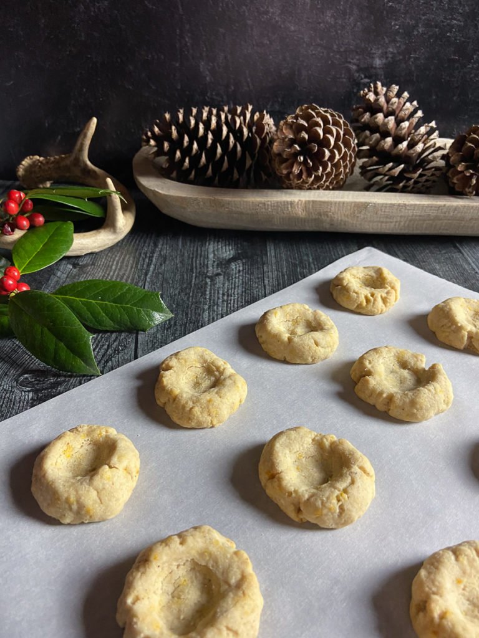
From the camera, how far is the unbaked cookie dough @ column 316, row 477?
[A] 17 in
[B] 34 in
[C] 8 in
A

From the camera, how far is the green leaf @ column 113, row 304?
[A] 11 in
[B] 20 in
B

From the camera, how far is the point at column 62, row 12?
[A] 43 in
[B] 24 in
B

